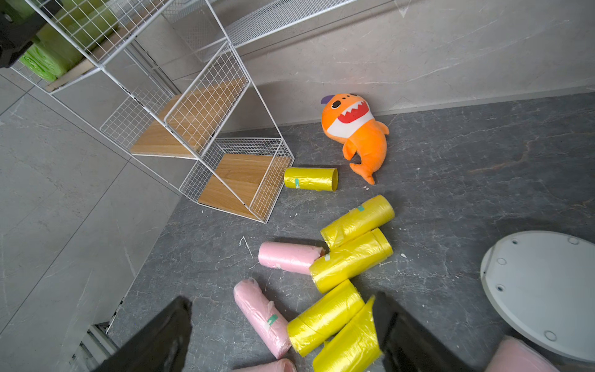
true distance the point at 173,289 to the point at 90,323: 31cm
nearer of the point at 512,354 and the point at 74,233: the point at 512,354
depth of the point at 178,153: 37cm
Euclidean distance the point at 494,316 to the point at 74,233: 93cm
